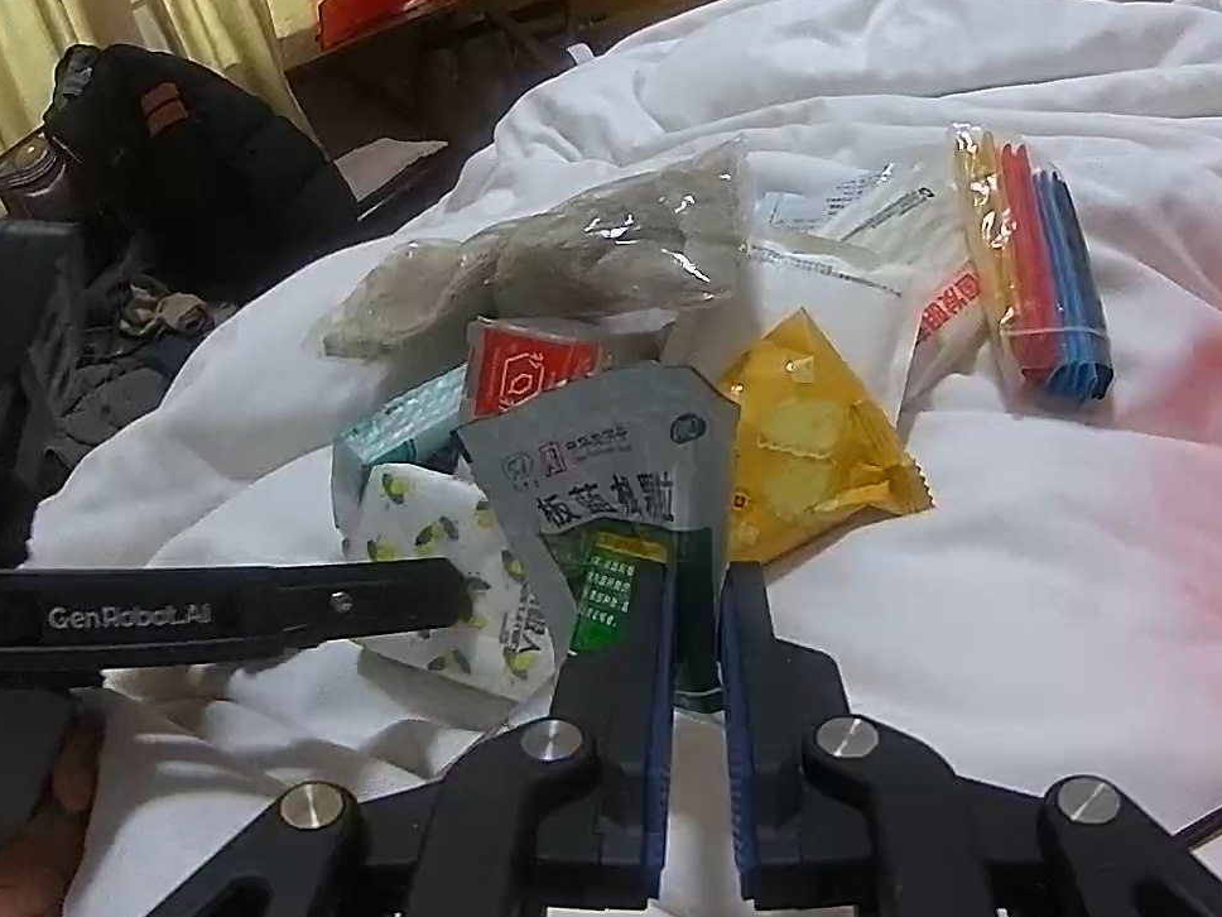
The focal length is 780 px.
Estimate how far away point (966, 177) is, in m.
0.26
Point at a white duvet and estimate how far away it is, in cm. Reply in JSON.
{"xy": [1111, 594], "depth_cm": 17.0}
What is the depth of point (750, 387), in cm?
21.3
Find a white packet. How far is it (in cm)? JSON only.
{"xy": [865, 303], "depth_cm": 24.1}
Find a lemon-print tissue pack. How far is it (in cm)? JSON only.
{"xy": [409, 509], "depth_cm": 20.4}
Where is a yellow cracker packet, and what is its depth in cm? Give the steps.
Position in the image: (823, 457)
Edge pixels: (767, 335), (831, 527)
Size in the image = √((831 − 767)² + (527 − 335)²) = 202 px
Actual size ≈ 5.7 cm
Distance = focal length × actual size / size in the image = 780 × 5.7 / 202 = 22.0 cm
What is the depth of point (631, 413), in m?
0.12
